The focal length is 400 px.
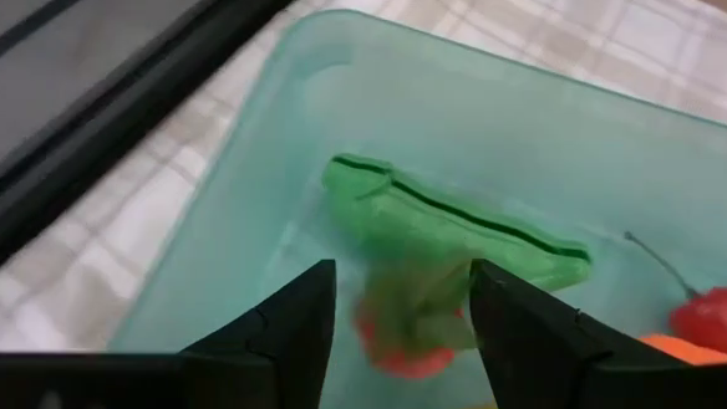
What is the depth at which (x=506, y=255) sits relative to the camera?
0.429 feet

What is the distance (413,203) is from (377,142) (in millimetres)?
35

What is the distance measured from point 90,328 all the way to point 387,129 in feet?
0.424

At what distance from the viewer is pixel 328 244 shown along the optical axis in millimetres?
161

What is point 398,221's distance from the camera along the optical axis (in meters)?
0.136

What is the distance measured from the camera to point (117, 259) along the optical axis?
0.505 feet

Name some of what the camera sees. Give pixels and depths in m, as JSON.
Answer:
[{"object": "cherry", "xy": [713, 316], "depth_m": 0.136}, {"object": "flat green leaf", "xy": [451, 223], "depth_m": 0.135}]

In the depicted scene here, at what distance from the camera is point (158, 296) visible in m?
0.092

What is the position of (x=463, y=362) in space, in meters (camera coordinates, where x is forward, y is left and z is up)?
(0.145, -0.036, -0.057)

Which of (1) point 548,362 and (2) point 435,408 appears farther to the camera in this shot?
(2) point 435,408

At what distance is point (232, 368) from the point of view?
4.6cm

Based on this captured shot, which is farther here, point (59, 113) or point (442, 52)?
point (59, 113)

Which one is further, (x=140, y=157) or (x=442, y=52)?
(x=140, y=157)

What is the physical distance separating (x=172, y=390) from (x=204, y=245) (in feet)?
0.249

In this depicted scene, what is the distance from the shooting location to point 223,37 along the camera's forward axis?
0.191 meters

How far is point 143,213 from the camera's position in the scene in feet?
0.532

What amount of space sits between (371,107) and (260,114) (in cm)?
4.8

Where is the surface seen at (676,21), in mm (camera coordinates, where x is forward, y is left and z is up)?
(227, -179, 105)
